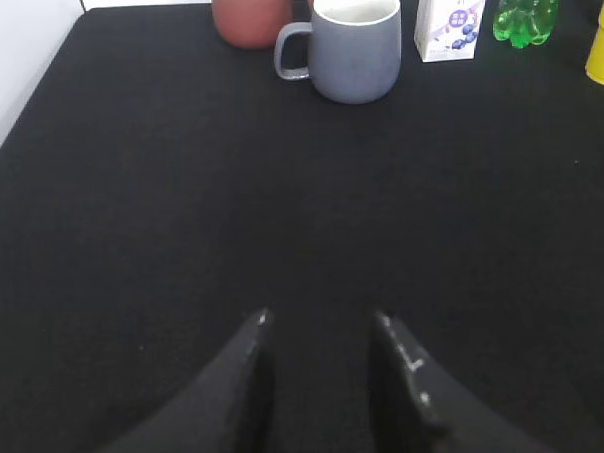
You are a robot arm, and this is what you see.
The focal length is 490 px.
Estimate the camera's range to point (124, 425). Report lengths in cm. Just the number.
27.7
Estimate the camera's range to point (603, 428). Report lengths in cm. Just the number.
26.6
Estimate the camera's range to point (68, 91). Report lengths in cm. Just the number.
49.5
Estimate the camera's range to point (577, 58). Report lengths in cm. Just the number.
50.8
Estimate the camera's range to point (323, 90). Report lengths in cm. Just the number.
46.8
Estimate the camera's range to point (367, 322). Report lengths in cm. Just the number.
31.3
